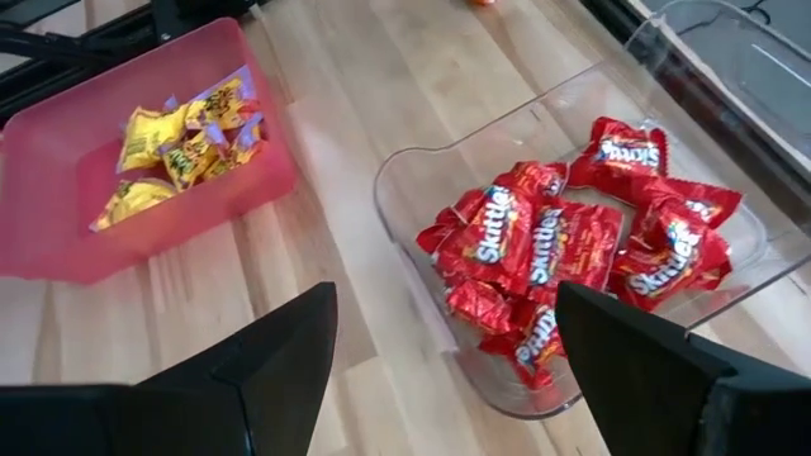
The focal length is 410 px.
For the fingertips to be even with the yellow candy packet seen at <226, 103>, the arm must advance 34.5 cm.
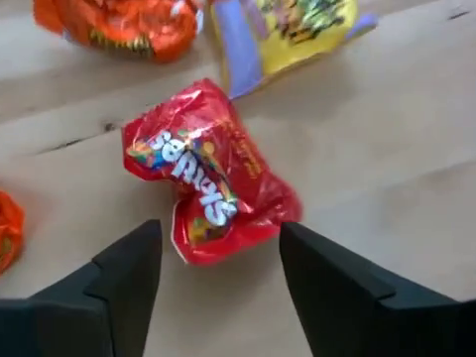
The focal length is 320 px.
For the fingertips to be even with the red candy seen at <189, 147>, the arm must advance 3.2 cm.
